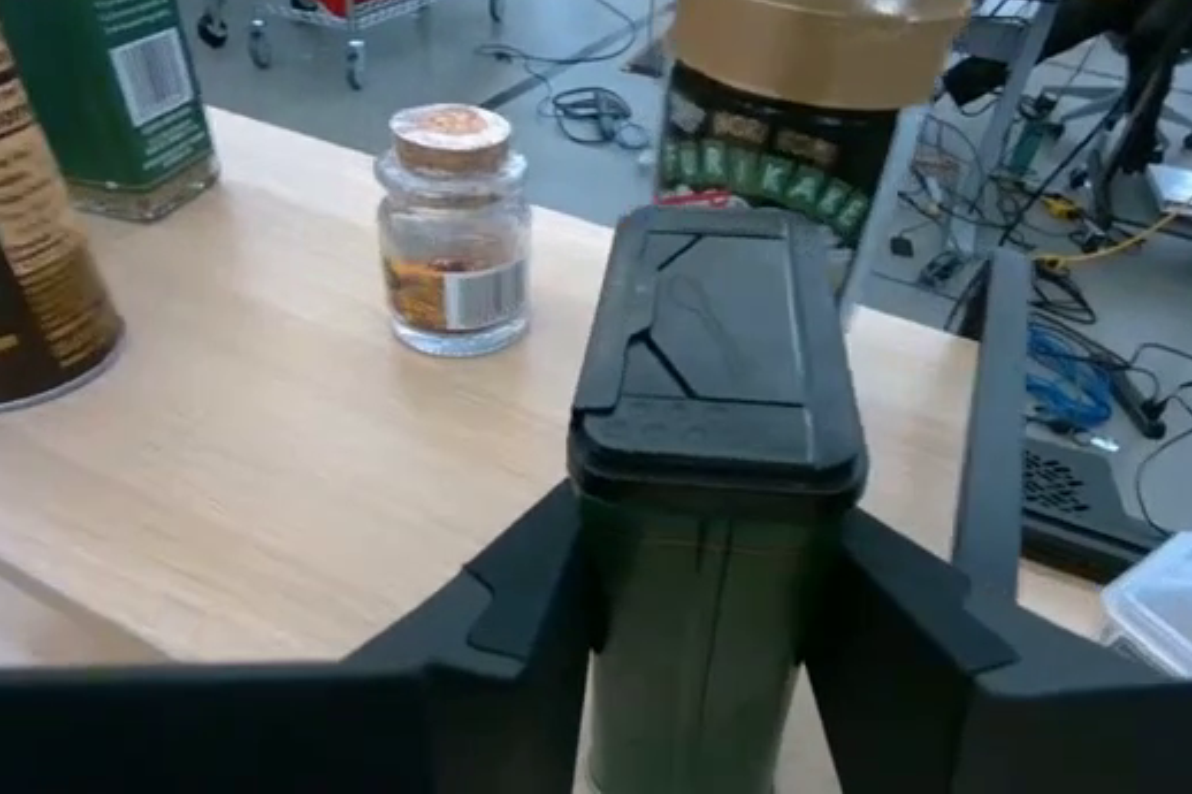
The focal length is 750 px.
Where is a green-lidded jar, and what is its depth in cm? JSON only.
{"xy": [716, 424], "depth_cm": 7.5}
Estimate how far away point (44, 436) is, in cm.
17.5
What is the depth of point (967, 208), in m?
2.479
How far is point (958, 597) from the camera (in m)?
0.070
